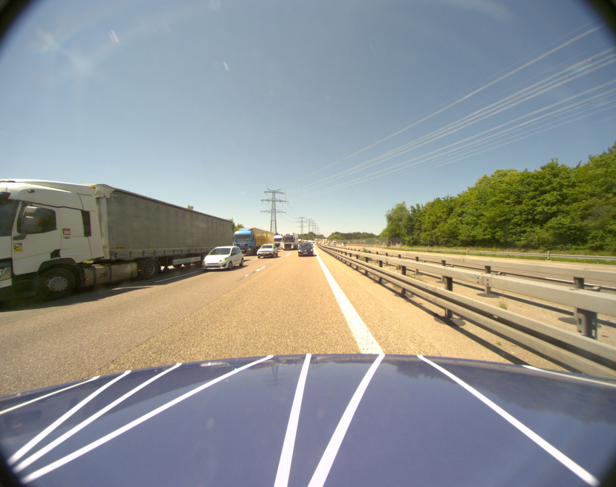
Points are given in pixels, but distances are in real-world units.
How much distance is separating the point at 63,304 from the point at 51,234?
86.1 inches

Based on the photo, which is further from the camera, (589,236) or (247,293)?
(589,236)

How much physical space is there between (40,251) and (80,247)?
1112 mm

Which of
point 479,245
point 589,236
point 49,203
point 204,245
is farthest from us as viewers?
point 479,245

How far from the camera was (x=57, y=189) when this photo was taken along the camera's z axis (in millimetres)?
6995

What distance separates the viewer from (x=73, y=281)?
287 inches

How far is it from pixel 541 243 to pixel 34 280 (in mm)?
45242

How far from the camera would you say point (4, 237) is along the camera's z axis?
5.60 metres

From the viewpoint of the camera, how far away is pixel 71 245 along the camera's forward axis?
7.07 metres

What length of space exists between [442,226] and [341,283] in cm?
4672

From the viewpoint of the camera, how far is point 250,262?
19261mm

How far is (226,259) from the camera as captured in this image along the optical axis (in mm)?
12966

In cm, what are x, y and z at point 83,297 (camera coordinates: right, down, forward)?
(-791, 180, 759)

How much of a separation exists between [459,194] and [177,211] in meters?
54.5

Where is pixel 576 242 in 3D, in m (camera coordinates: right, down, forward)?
(31.70, -0.39, 25.68)

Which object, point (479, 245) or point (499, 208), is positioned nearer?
point (499, 208)

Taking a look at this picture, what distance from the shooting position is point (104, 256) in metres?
8.18

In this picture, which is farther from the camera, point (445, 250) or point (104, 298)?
point (445, 250)

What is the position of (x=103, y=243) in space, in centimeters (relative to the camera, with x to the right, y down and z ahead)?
(-774, -11, 816)

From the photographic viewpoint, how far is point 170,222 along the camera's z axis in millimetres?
12076

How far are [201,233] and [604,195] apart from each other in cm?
4254

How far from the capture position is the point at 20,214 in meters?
5.89

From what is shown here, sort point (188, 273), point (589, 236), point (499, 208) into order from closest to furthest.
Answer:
1. point (188, 273)
2. point (589, 236)
3. point (499, 208)
